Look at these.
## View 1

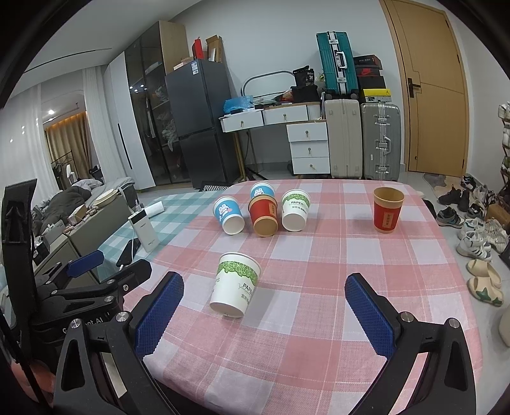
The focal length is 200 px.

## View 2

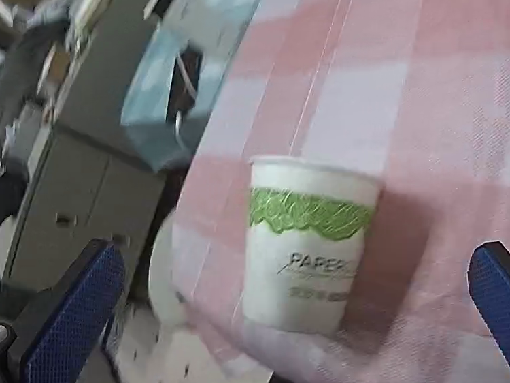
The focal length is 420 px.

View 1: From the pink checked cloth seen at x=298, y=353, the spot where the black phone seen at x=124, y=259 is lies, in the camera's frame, 577 mm left, 26 mm up and 389 mm forward.
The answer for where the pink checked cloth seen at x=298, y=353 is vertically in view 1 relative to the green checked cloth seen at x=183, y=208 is down.
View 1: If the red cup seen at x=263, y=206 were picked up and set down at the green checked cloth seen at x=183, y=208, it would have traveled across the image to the left.
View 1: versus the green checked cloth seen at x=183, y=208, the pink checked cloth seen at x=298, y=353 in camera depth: closer
